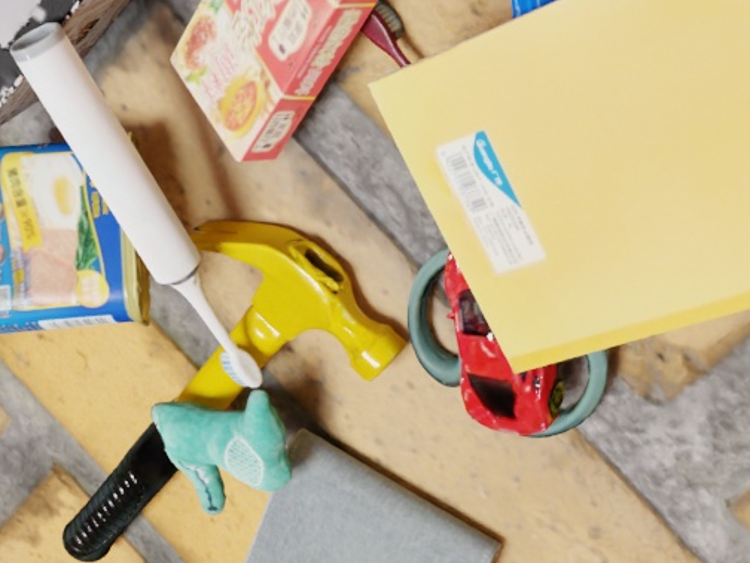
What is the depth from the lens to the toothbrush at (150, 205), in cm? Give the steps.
Edge pixels: (29, 31), (249, 388)
Physical size across the view: about 21.0 cm
Size in the image = sqrt((249 - 29)^2 + (388 - 31)^2) = 419 px
Focal length: about 1370 px
Distance = focal length * physical size / size in the image = 1370 * 21.0 / 419 = 68.7 cm
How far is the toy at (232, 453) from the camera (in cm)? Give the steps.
Edge pixels: (172, 401), (216, 515)
Physical size across the view: about 6.6 cm
Size in the image = sqrt((216 - 172)^2 + (515 - 401)^2) = 122 px
Distance = focal length * physical size / size in the image = 1370 * 6.6 / 122 = 74.1 cm
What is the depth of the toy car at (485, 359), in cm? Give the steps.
Edge pixels: (442, 283), (558, 403)
Physical size across the view: about 7.8 cm
Size in the image = sqrt((558 - 442)^2 + (403 - 283)^2) = 167 px
Distance = focal length * physical size / size in the image = 1370 * 7.8 / 167 = 64.0 cm
